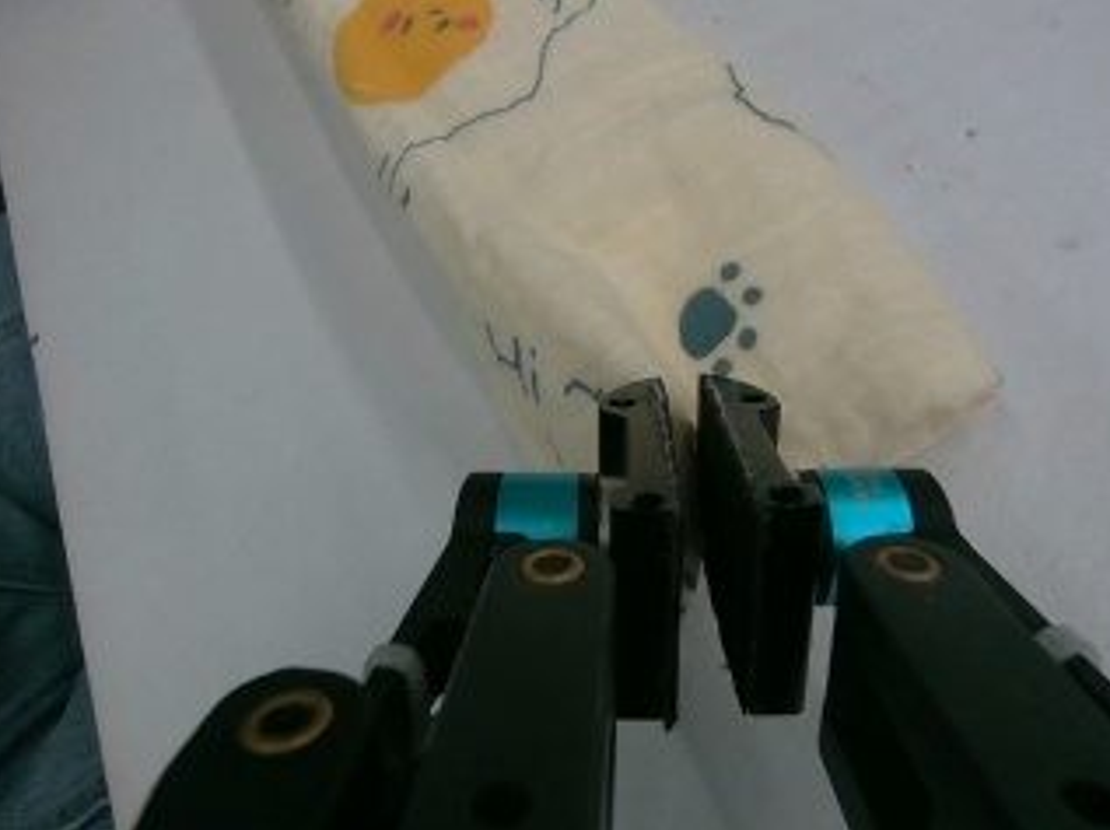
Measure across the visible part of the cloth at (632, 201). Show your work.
Actual size ≈ 7.7 cm
Edges: (469, 311), (772, 109)
Apparent size = √((772 - 469)² + (311 - 109)²) = 364 px
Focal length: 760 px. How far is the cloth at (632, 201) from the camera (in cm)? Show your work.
Distance from the camera = focal length · actual size / apparent size = 760 · 7.7 / 364 = 16.1 cm
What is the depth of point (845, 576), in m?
0.069
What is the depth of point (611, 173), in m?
0.163
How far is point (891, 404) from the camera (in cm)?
10.9
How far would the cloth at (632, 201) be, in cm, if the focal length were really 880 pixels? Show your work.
Distance from the camera = focal length · actual size / apparent size = 880 · 7.7 / 364 = 18.6 cm
